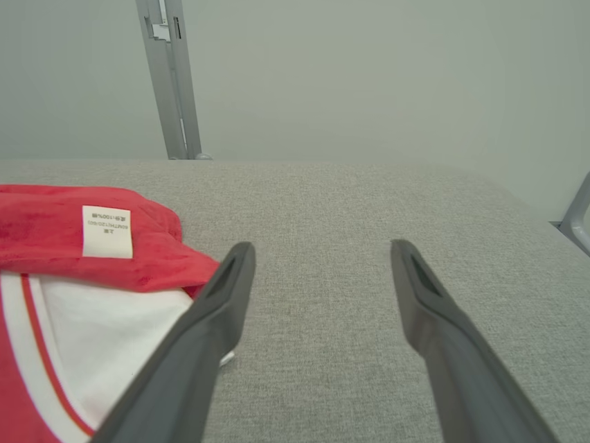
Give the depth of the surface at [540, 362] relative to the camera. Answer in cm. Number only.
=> 20.7
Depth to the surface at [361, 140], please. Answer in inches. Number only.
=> 29.8
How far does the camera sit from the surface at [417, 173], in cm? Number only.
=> 44.4
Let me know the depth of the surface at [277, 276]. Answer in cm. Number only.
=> 25.6
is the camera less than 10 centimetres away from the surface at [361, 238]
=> No
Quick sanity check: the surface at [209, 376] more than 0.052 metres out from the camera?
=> Yes
